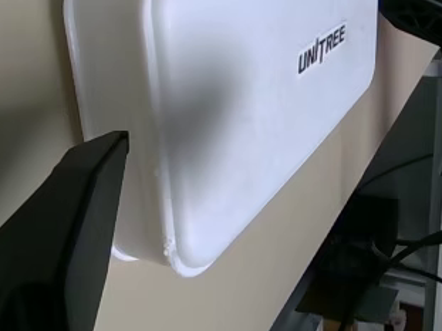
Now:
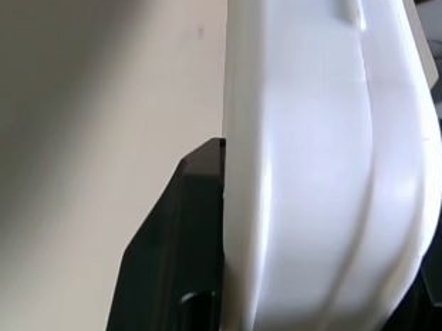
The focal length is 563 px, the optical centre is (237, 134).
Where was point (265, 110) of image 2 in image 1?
moved
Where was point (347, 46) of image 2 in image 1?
moved
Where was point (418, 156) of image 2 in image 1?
moved
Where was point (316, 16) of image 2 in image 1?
moved
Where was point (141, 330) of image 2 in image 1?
on the gripper
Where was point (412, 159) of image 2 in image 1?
moved
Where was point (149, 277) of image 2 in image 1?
on the gripper
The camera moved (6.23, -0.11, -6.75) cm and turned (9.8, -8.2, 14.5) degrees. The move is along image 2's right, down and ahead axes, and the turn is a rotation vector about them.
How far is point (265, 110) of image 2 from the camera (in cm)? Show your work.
In image 1: it moved, so can't triangulate
Depth ≈ 7.6 cm
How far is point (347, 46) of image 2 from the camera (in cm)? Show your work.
In image 1: it moved, so can't triangulate
Depth ≈ 8.4 cm
